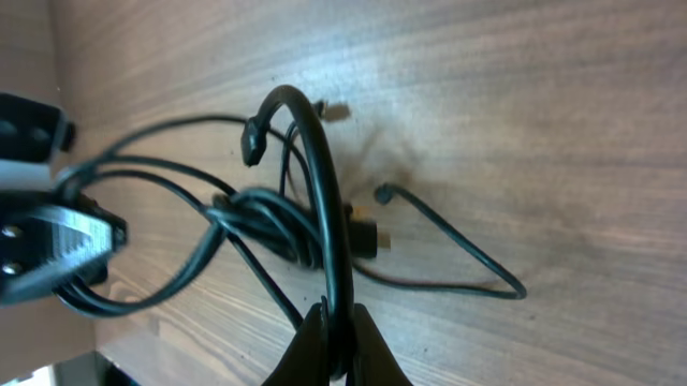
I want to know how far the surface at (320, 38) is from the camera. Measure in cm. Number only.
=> 32.7
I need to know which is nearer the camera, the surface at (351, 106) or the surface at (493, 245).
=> surface at (493, 245)
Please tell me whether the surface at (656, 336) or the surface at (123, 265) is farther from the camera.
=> surface at (123, 265)
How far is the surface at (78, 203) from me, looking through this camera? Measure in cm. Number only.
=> 20.9
